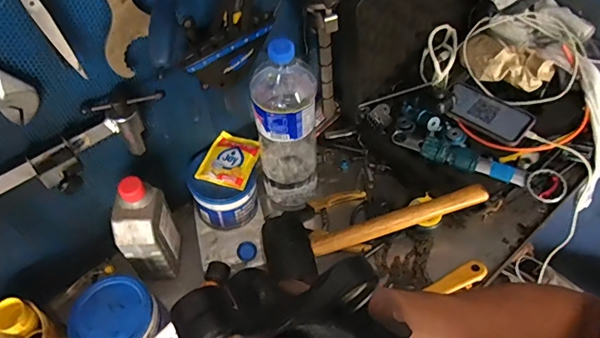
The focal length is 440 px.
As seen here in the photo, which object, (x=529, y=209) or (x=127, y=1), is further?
(x=529, y=209)

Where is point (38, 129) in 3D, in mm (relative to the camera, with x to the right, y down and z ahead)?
(-295, -45, 495)

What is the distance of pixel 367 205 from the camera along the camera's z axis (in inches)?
28.95

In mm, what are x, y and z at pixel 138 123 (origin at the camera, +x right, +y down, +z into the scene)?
(-205, -58, 559)

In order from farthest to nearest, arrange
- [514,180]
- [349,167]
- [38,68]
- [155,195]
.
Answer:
[349,167]
[514,180]
[155,195]
[38,68]

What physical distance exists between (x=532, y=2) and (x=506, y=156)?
327mm

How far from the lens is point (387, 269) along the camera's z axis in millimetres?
666

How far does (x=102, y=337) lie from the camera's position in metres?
0.54

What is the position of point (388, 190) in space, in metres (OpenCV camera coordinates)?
(0.151, 0.037, 0.751)

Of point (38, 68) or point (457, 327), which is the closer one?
point (457, 327)

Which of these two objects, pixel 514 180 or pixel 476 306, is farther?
pixel 514 180

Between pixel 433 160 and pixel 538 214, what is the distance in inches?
7.42

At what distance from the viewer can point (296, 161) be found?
2.461ft

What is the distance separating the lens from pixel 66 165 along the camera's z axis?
19.40 inches

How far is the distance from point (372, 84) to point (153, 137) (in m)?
0.39

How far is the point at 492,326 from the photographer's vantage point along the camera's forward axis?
1.119ft

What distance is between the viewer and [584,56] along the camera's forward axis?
73.6 cm

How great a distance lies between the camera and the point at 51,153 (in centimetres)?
49.5

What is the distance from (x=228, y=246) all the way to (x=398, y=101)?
0.39m

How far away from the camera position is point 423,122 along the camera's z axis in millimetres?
751

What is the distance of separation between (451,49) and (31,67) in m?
0.66

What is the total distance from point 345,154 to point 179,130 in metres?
0.30

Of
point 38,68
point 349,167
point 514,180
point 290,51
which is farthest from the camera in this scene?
point 349,167
